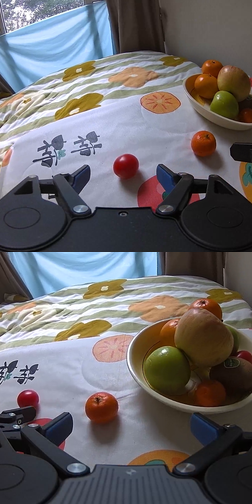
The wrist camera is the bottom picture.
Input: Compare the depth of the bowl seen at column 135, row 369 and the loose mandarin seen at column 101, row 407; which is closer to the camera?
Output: loose mandarin
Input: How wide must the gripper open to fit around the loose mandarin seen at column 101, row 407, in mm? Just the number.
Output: 39
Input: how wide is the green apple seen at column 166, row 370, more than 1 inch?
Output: yes
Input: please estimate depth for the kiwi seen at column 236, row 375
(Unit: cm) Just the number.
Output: 19.2
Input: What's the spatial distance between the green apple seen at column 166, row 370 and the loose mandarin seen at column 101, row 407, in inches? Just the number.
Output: 3.3
